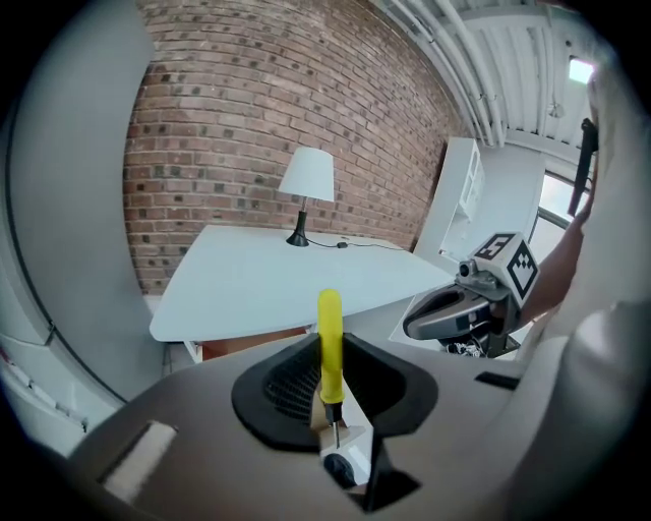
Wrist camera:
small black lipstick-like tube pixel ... not in frame
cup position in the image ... no cup in this image
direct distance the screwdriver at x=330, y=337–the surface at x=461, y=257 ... 185.8 cm
